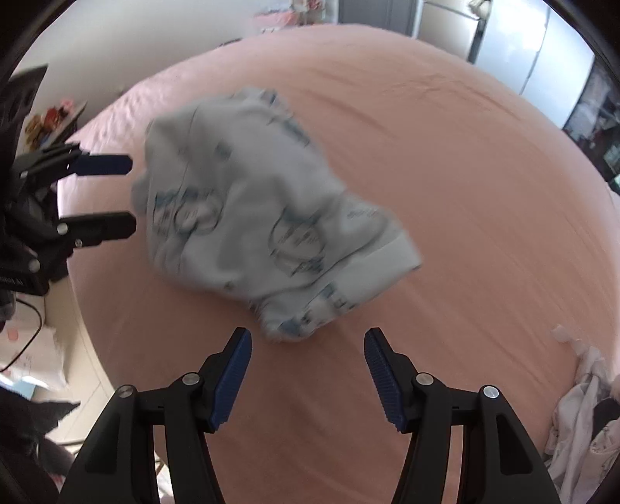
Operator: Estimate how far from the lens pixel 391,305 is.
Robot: 15.9 cm
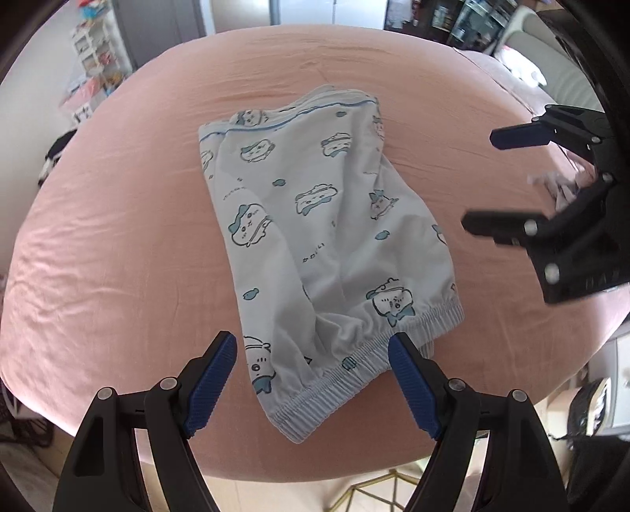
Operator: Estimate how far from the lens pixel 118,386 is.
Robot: 15.4 cm
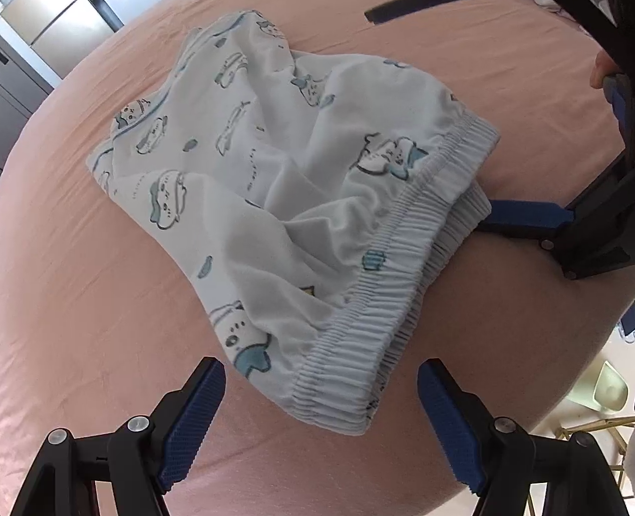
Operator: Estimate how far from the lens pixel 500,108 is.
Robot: 16.6 cm
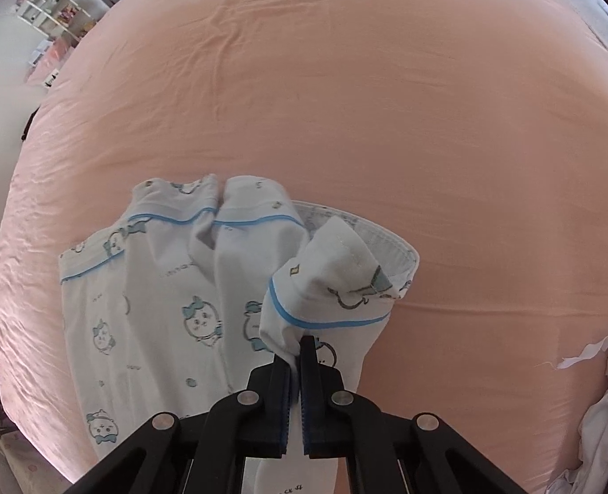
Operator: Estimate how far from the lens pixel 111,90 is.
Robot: 33.1 cm
